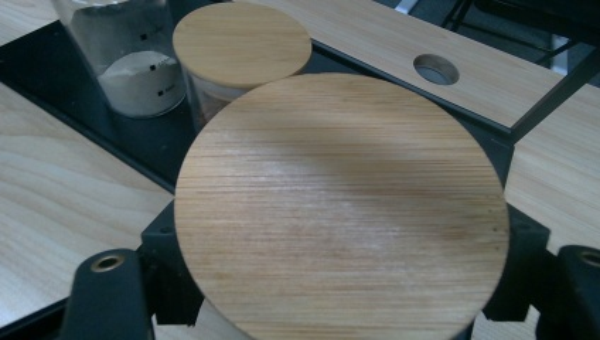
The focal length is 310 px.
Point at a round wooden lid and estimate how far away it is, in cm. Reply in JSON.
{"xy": [340, 206], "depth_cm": 5.6}
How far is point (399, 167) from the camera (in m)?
0.06
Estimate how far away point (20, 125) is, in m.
0.22
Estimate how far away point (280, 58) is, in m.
0.15
